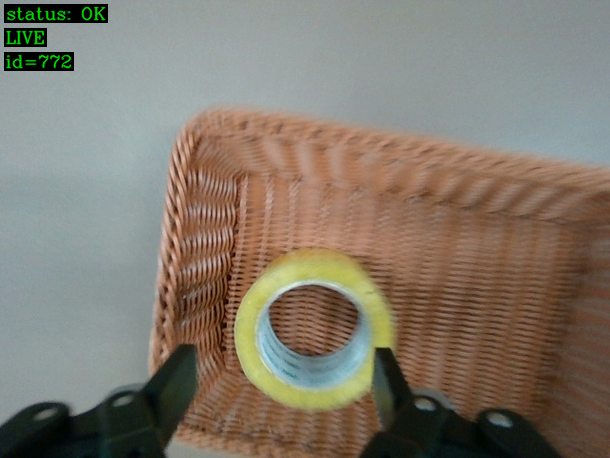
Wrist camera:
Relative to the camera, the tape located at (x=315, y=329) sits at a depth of 12.6 inches.
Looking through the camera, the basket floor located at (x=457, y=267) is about 11.9 inches away.
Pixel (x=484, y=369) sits 12.3 inches from the camera.
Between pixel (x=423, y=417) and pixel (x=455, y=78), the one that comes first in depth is pixel (x=423, y=417).
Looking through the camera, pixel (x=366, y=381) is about 10.5 inches away.
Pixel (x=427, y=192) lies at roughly 11.3 inches from the camera.
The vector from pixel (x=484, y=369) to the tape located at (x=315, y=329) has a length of 5.8 inches.
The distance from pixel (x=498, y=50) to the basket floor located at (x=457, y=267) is 6.8 inches.
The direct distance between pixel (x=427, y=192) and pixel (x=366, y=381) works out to 5.9 inches.
